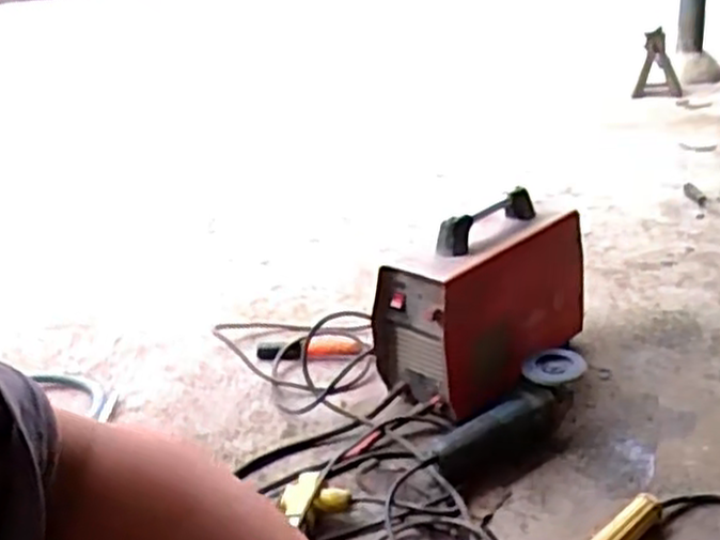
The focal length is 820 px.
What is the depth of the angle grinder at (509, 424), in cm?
119.5
